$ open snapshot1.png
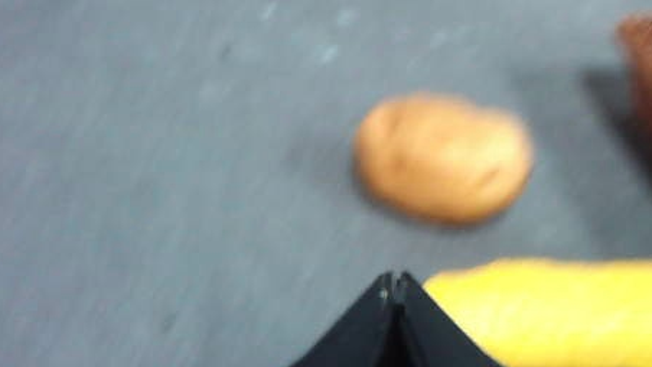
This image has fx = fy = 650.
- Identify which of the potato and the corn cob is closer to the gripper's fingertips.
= corn cob
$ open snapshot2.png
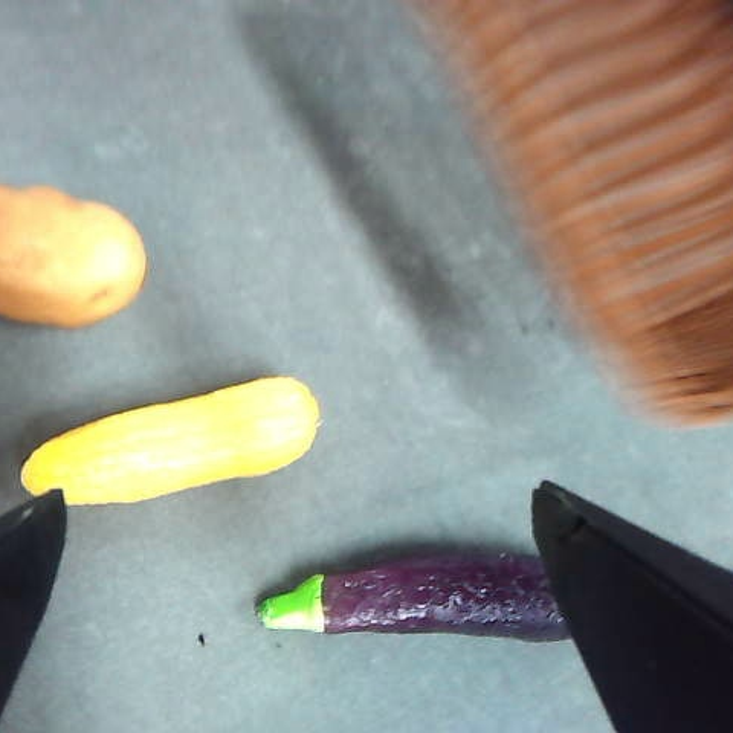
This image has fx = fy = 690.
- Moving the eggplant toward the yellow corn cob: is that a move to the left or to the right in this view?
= left
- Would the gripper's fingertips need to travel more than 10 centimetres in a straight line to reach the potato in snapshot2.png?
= Yep.
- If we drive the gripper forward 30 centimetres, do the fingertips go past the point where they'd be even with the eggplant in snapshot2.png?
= Yep.
